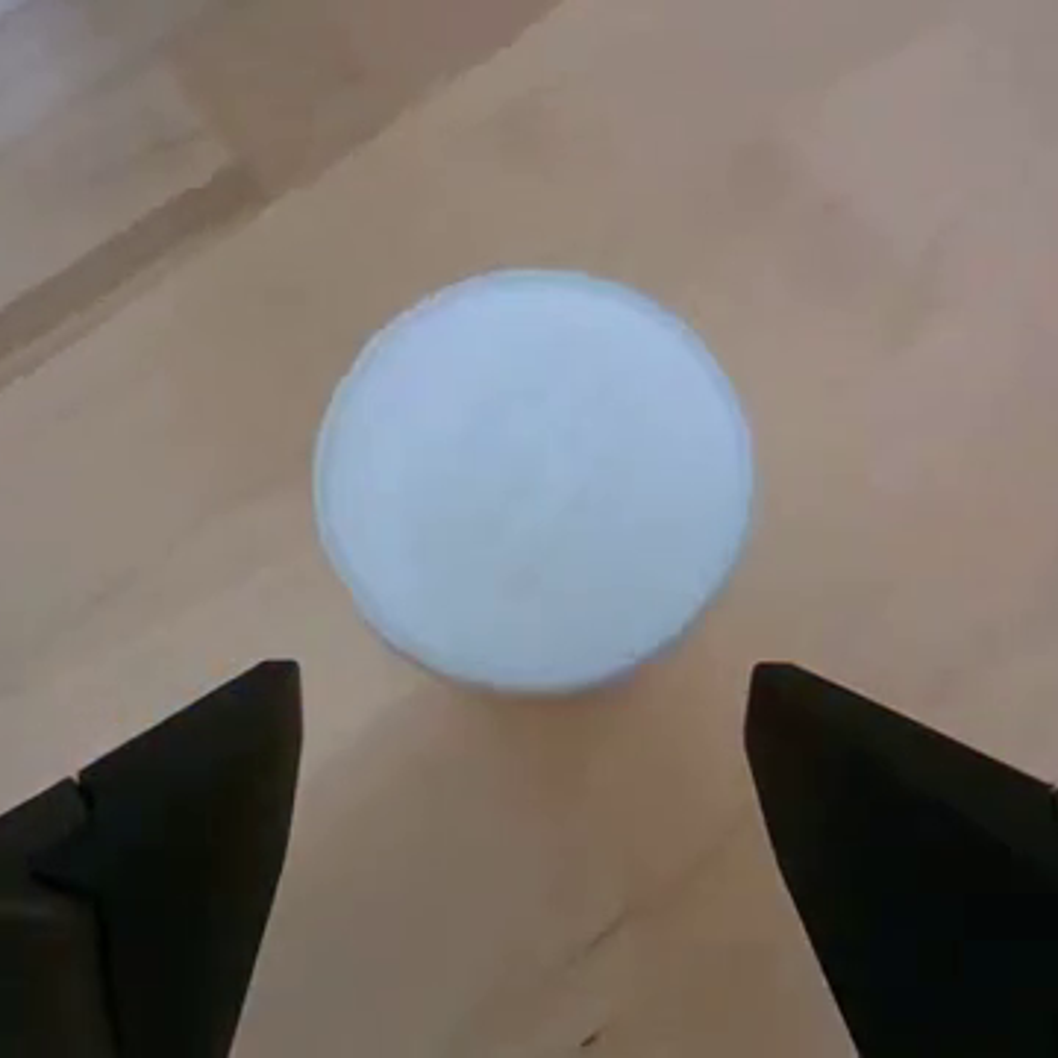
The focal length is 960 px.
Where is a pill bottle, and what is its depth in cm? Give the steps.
Position in the image: (533, 480)
Edge pixels: (315, 481), (753, 481)
Apparent size = 753 - 315 = 438 px
True size ~ 4.9 cm
Distance = focal length * true size / apparent size = 960 * 4.9 / 438 = 10.7 cm
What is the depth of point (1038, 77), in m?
0.180
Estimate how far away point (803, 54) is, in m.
0.186
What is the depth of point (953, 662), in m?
0.154
